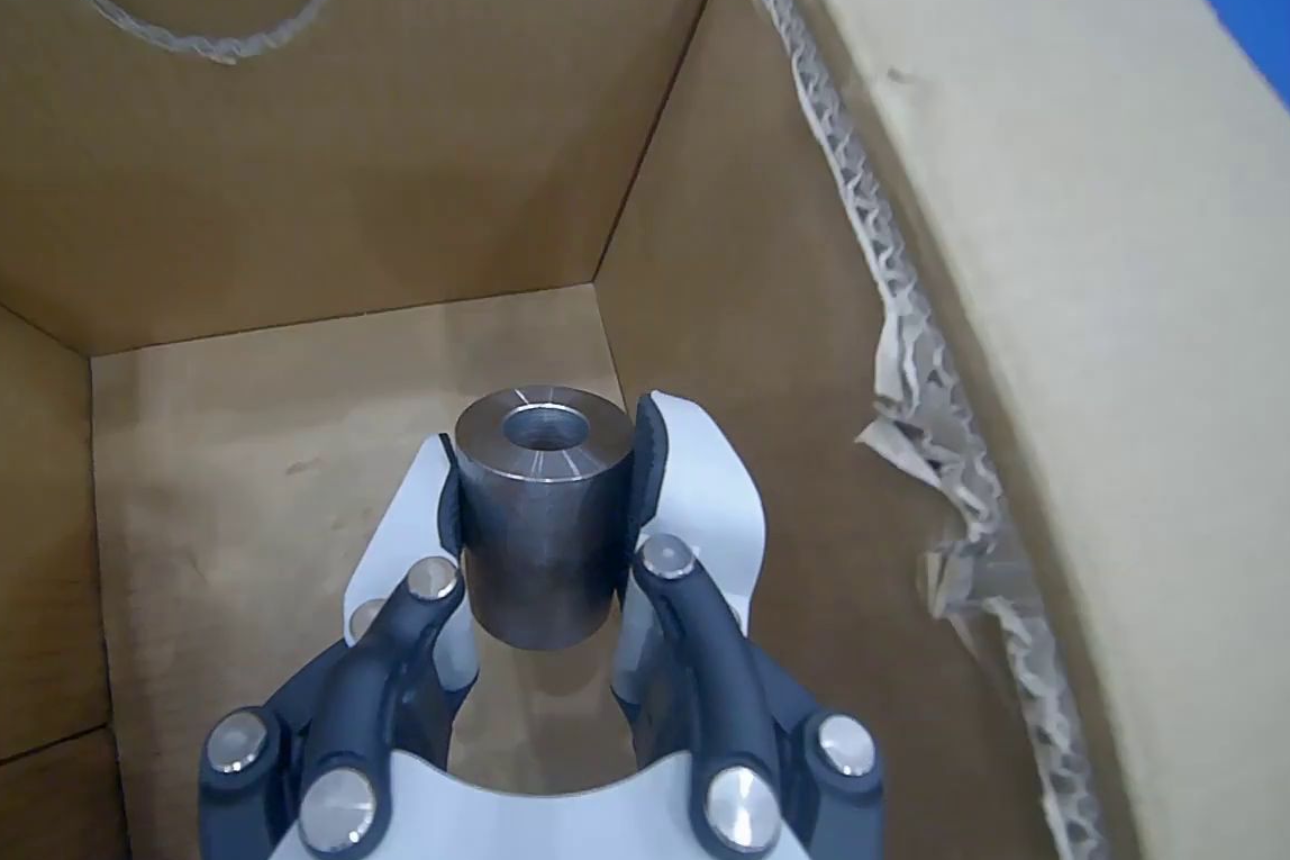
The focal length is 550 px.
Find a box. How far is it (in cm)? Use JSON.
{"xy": [254, 153], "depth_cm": 14.8}
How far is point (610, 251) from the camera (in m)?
0.229
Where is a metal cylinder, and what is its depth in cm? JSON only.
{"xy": [544, 458], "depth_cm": 10.3}
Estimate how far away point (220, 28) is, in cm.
11.6
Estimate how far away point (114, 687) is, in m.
0.185
